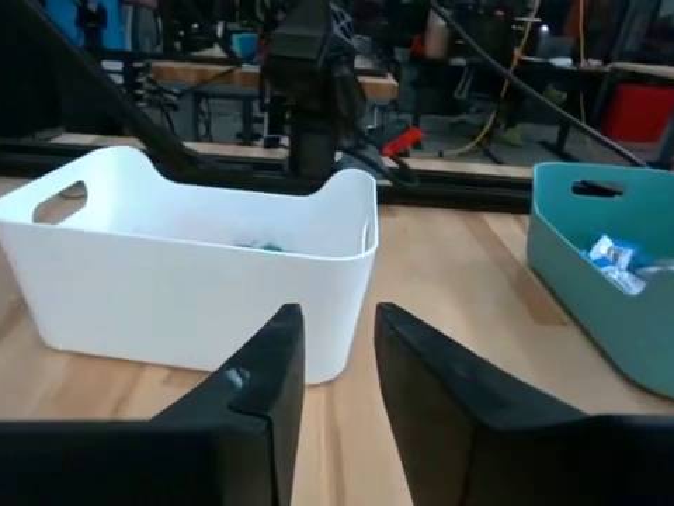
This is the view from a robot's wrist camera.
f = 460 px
- Compare the wooden table at <450, 283> with the surface at <645, 315>: which one is closer to the camera?
- the surface at <645, 315>
- How far back from the lens is the white tub at <186, 260> (cm)?
- 20.3 cm
- Please report the distance between the lens and the teal bin at <646, 283>. Measure in cm.
- 24.7 cm
- Along the viewing direction, how far away is the surface at <316, 204> (cm)?
- 32.5 cm
- I need to know: is the surface at <575, 392> nearer the camera than the surface at <541, 332> is? (Y/N)
- Y
- What is the distance between the camera and the surface at <478, 461> (cm)?
- 6.2 cm
- distance from camera to the surface at <375, 92> (cm)?
- 125.8 cm
